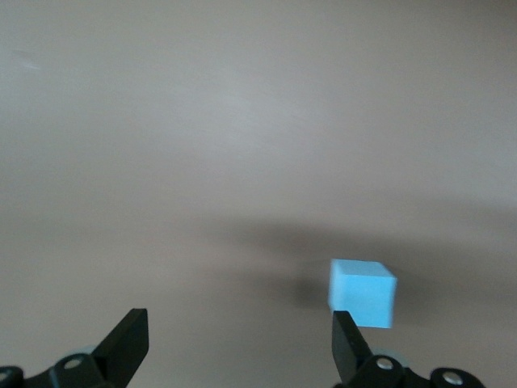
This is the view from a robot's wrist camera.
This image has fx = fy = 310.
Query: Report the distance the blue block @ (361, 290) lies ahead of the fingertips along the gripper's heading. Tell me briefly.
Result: Looking down the gripper's axis, the fingertips are behind the blue block @ (361, 290) by 0.173 m.
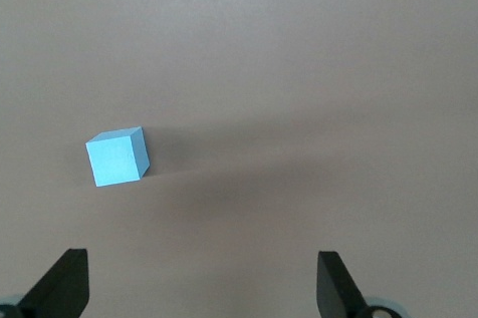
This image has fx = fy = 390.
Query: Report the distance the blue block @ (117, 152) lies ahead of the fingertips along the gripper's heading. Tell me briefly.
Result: Looking down the gripper's axis, the fingertips are behind the blue block @ (117, 152) by 0.334 m.
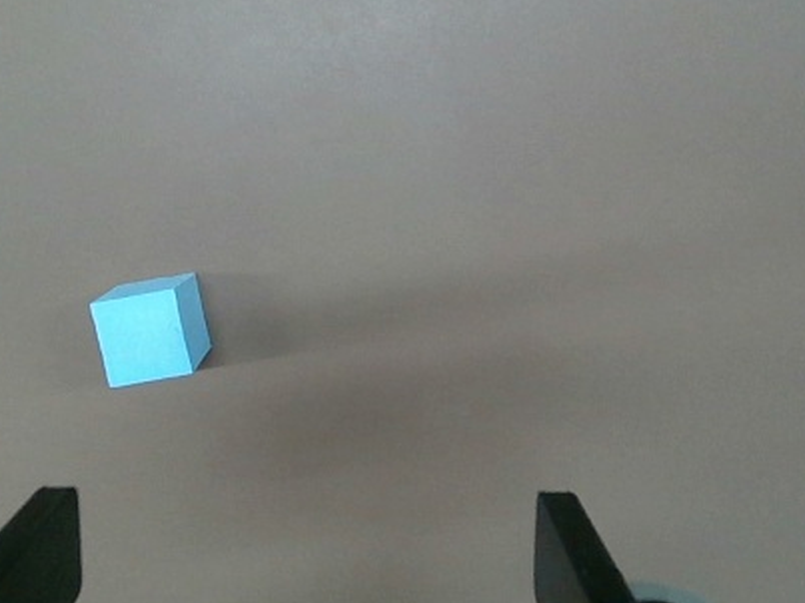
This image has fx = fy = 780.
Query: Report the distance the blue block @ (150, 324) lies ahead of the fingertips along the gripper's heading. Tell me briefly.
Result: Looking down the gripper's axis, the fingertips are behind the blue block @ (150, 324) by 0.354 m.
